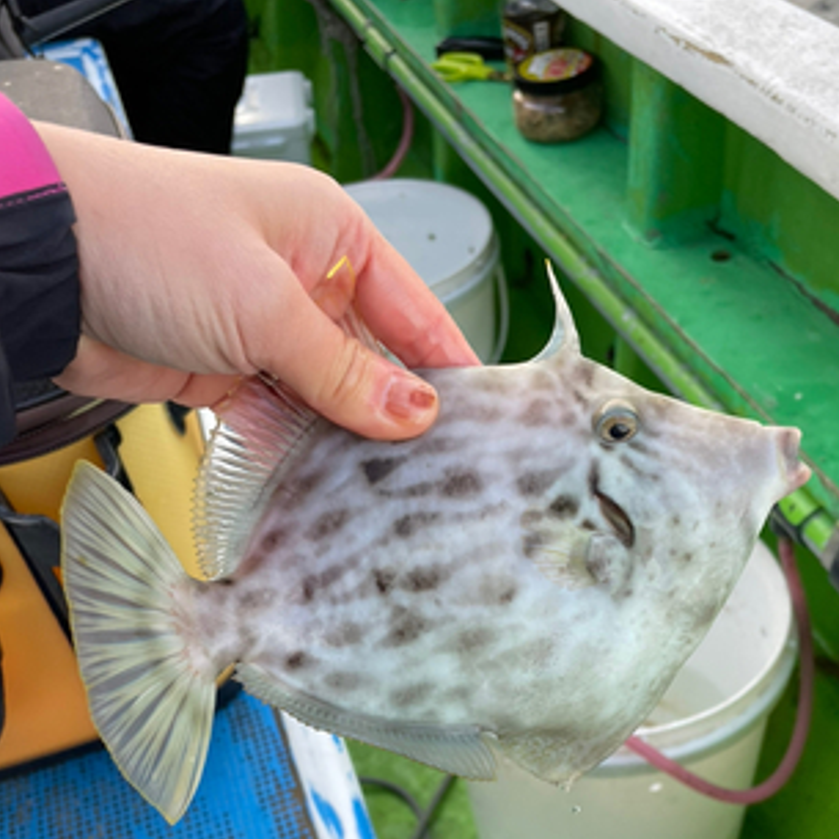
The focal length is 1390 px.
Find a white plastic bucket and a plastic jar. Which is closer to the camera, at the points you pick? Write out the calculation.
White plastic bucket: pixel (639, 804), depth ≈ 110.2 cm
Plastic jar: pixel (557, 94), depth ≈ 134.2 cm
Compare the depths: 110.2 < 134.2
Closer to the camera: white plastic bucket
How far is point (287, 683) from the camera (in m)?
0.704
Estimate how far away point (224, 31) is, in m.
1.854
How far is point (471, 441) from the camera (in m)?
0.687
